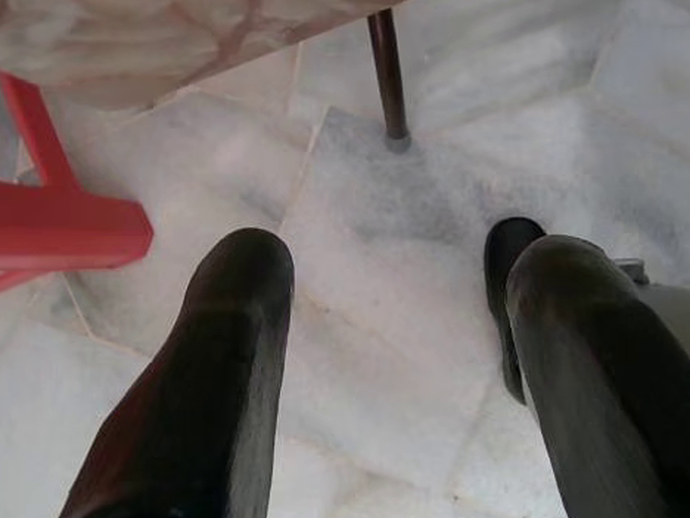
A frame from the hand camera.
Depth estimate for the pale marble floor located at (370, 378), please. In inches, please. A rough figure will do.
Looks like 26 in.

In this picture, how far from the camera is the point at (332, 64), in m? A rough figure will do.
It's 0.65 m away.

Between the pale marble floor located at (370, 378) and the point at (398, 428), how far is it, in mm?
Around 63 mm, point to point.

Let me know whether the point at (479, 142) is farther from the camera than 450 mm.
yes

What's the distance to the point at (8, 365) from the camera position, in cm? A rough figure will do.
About 74 cm.

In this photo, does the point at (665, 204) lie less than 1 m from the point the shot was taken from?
yes

